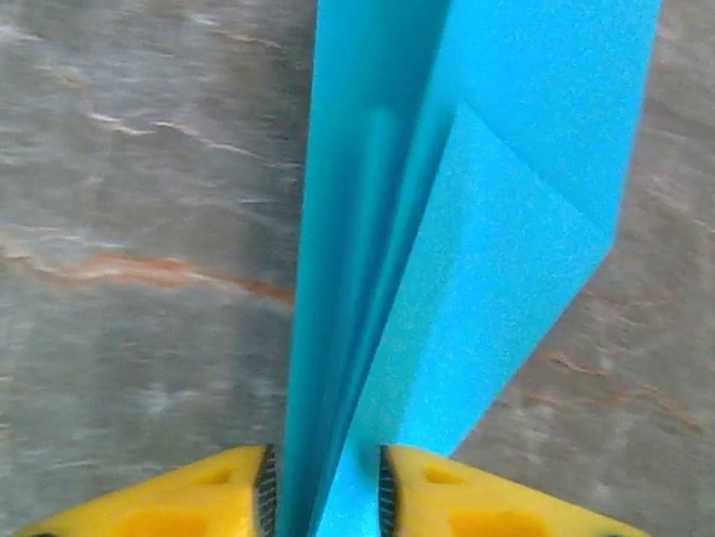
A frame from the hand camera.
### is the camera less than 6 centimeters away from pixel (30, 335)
no

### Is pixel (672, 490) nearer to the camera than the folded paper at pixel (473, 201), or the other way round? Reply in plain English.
I'd say the folded paper at pixel (473, 201).

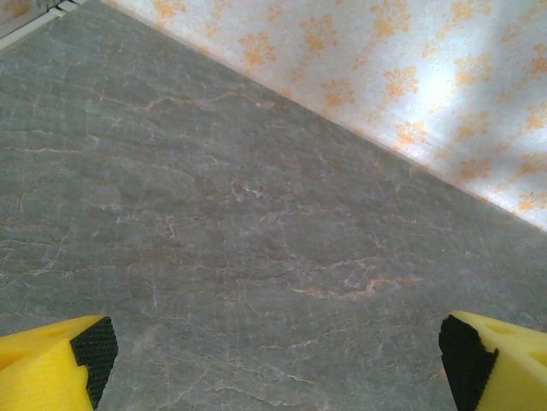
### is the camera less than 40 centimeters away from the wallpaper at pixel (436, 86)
no

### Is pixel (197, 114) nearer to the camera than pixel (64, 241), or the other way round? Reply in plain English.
I'd say pixel (64, 241).

